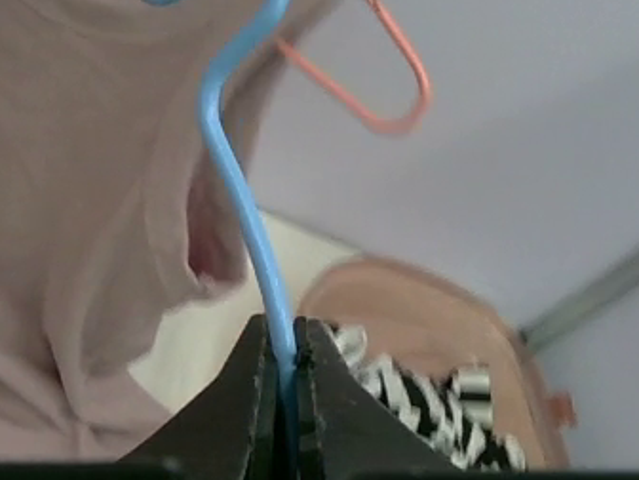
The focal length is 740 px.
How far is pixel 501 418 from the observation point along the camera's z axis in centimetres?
81.3

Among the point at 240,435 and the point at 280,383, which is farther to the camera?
the point at 280,383

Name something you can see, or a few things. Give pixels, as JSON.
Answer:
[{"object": "pink hanger", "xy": [400, 128]}]

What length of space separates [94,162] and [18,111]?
5.5 centimetres

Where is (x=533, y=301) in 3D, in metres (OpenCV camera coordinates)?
(0.300, 0.087, 1.048)

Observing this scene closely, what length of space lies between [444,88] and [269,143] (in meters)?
0.194

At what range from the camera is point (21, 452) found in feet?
1.748

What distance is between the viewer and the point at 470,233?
36.75 inches

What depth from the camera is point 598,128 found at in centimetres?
82.1

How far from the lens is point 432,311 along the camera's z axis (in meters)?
0.827

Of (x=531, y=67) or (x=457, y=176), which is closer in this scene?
(x=531, y=67)

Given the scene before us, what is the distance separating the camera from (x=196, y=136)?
0.351 m

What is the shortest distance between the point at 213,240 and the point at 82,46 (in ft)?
0.402

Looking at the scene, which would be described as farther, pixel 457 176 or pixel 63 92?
pixel 457 176

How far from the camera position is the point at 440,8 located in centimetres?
69.7

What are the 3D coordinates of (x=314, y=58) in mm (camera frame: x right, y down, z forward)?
(-5, -178, 729)

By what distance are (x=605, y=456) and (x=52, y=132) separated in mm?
818

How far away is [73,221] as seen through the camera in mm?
425
